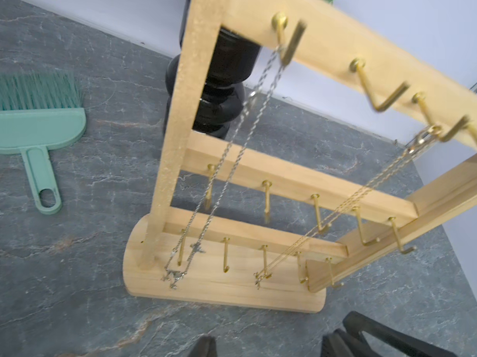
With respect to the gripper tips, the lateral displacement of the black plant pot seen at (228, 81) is 4.1 centimetres to the left.
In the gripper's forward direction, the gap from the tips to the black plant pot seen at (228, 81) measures 26.4 centimetres.
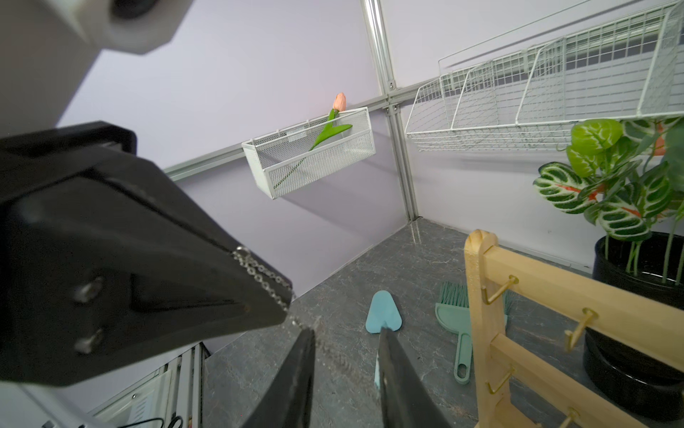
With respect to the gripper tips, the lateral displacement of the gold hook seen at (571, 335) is 12.3 centimetres to the right.
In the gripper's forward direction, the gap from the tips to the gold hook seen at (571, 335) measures 2.6 centimetres.
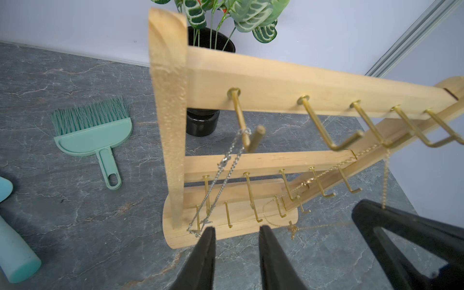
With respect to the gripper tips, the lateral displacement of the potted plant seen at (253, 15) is 2.9 centimetres to the right.
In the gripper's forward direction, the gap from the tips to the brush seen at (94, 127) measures 23.4 centimetres.
